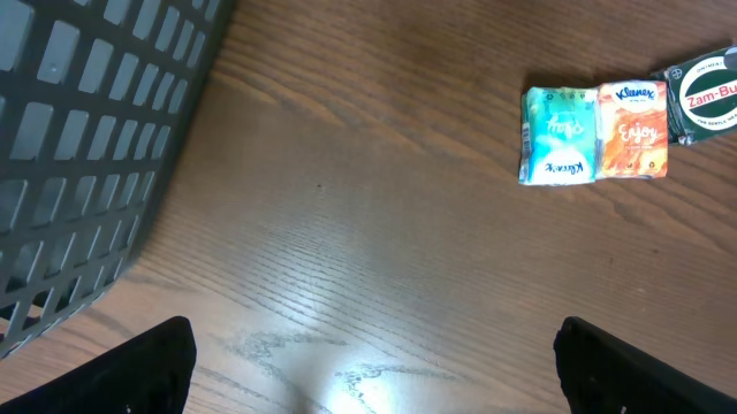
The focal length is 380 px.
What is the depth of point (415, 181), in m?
0.322
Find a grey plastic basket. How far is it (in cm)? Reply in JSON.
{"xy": [106, 61], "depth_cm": 18.4}
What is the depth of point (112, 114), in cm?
20.6
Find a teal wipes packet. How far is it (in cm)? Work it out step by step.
Location: (559, 109)
Edges: (559, 89), (559, 184)
Apparent span = 184 - 89 = 95 px
True span ≈ 7.3 cm
Distance = focal length * true span / apparent span = 380 * 7.3 / 95 = 29.2 cm
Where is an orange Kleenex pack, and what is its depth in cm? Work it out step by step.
Location: (633, 101)
Edges: (632, 81), (632, 177)
Apparent span = 177 - 81 = 96 px
True span ≈ 7.3 cm
Distance = focal length * true span / apparent span = 380 * 7.3 / 96 = 28.9 cm
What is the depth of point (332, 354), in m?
0.339
